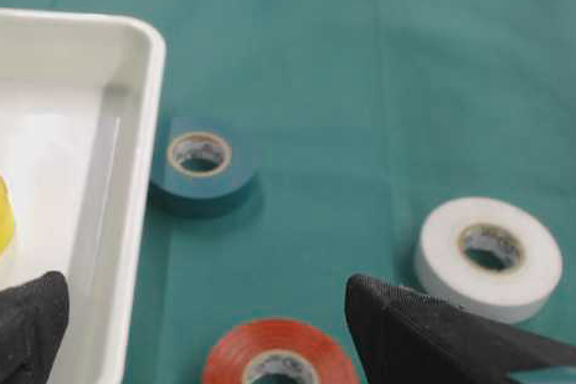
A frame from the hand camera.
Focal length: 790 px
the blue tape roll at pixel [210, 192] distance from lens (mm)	450
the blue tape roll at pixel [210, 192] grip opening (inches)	2.2
